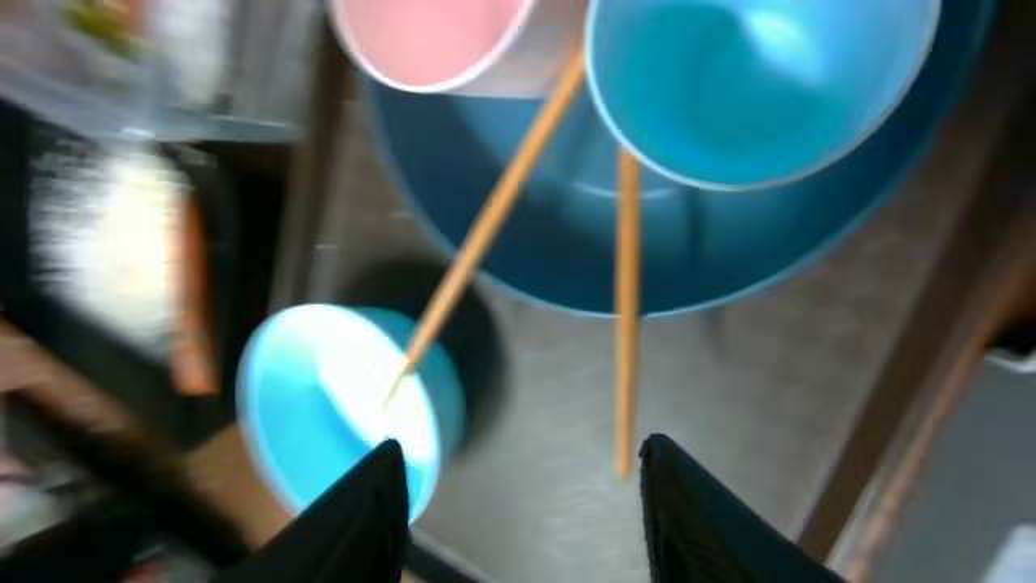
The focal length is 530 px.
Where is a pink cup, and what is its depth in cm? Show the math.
Position in the image: (465, 47)
Edge pixels: (348, 48), (573, 48)
Apparent size = 573 - 348 = 225 px
True size ~ 7.3 cm
Distance = focal length * true size / apparent size = 530 * 7.3 / 225 = 17.2 cm
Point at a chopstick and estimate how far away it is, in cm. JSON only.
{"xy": [505, 193], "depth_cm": 19.5}
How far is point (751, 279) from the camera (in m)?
0.179
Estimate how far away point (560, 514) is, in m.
0.264
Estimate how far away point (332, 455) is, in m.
0.301
